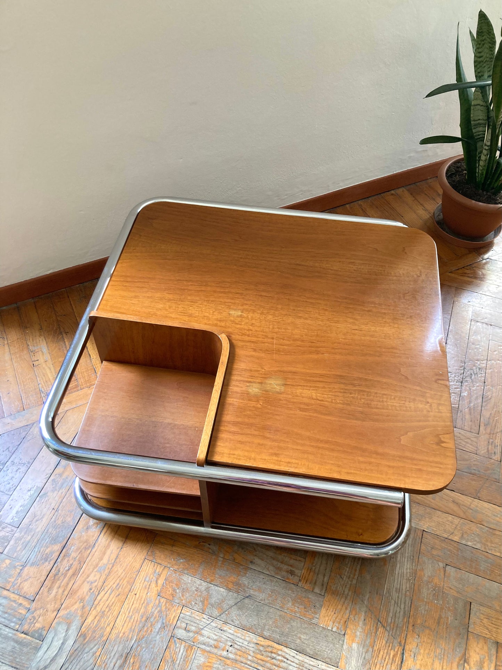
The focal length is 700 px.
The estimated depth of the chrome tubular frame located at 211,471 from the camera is 43.8 inches.
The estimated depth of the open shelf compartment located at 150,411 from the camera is 53.5 inches.
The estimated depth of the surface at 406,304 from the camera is 51.7 inches.
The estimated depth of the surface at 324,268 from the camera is 53.7 inches.
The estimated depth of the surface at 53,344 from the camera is 66.7 inches.
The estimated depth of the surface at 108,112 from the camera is 61.0 inches.
